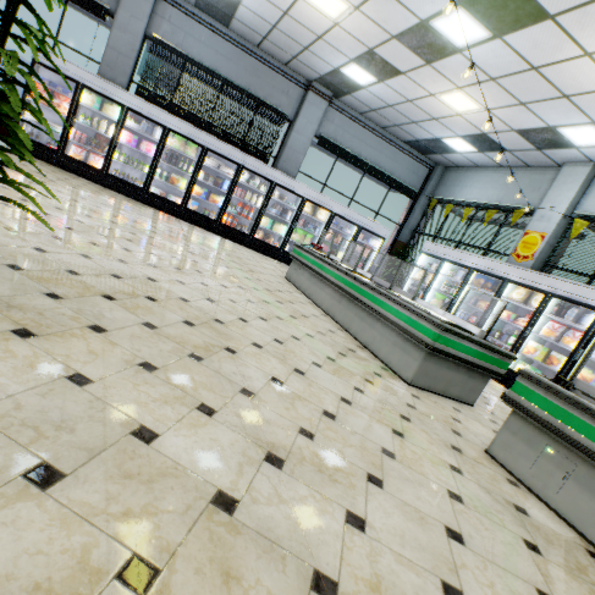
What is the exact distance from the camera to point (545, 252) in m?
9.41

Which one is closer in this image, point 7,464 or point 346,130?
point 7,464

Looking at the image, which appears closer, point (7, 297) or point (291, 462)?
point (291, 462)

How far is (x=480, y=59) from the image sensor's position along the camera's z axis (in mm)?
7281

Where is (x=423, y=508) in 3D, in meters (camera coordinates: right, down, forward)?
(0.66, 1.12, 2.05)

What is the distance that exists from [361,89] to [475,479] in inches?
409

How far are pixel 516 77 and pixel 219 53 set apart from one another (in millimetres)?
7337

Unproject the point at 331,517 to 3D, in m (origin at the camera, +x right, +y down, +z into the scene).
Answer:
(0.14, 0.94, 1.63)

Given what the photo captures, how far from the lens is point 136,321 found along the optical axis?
104 inches

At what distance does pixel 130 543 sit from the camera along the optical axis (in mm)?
1088

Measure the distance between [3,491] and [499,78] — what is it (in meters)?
9.14

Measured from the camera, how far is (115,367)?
6.46ft

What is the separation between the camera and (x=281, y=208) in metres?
11.5

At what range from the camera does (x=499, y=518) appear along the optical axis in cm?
235

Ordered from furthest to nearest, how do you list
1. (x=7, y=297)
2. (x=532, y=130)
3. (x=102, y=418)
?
(x=532, y=130) → (x=7, y=297) → (x=102, y=418)

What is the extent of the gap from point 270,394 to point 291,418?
0.26 metres

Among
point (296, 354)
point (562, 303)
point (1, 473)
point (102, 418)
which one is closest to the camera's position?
point (1, 473)

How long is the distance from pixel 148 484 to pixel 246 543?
399 mm

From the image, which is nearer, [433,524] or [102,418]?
[102,418]

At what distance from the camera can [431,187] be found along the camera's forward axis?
13.8 meters

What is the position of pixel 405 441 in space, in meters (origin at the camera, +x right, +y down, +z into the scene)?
(0.77, 1.05, 2.82)

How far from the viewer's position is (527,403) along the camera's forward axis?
3211 mm

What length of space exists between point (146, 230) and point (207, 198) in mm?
4968
